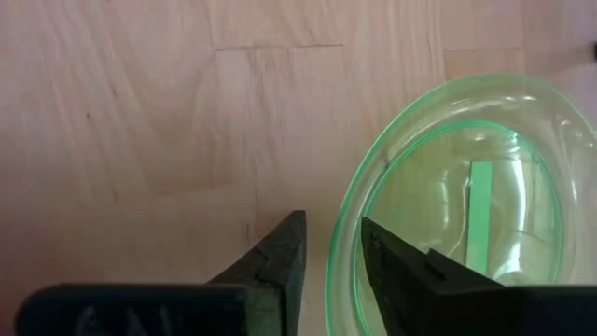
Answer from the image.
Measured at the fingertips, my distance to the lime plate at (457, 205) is 6.1 centimetres.
